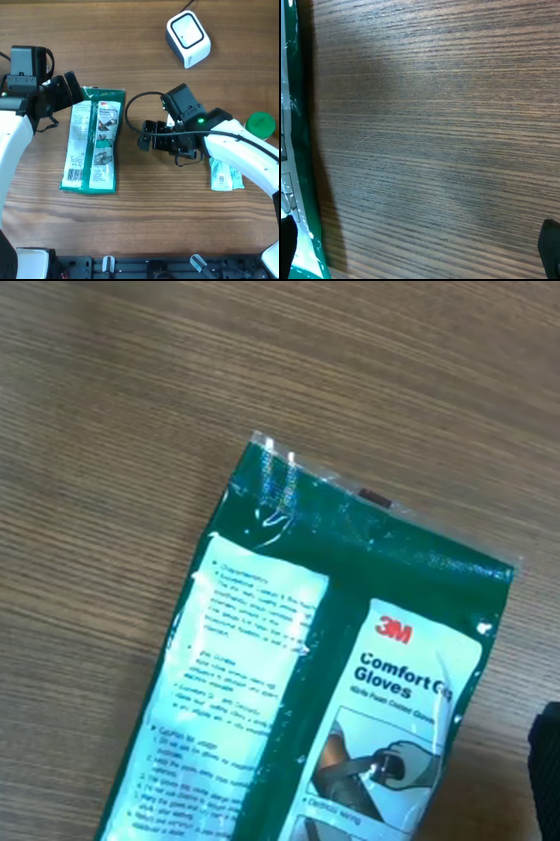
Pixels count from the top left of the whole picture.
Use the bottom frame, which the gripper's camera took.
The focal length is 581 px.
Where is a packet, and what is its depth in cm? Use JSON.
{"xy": [322, 681], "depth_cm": 23.5}
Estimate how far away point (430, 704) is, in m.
0.244
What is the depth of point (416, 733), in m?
0.242
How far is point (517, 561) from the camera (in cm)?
27.1
